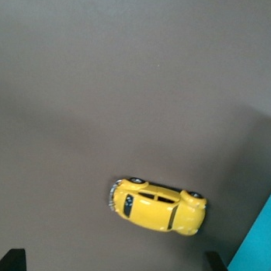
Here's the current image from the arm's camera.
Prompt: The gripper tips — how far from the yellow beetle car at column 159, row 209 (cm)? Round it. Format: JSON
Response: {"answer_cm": 16}

